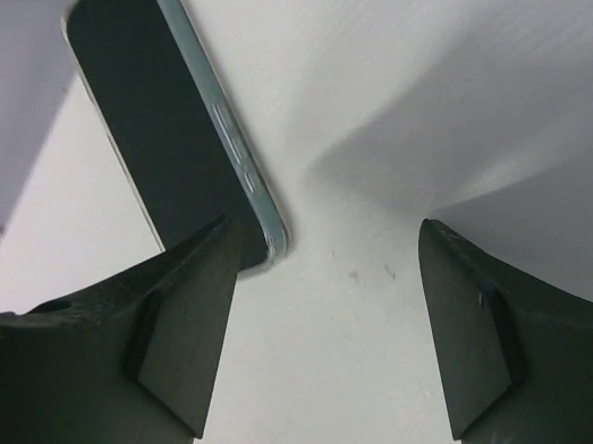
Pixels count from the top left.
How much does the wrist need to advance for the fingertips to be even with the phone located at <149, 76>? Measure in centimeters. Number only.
7.3

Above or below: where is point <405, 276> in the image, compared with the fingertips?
below

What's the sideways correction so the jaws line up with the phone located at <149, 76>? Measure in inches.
left by 3.1

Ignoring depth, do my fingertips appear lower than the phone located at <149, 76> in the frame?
yes

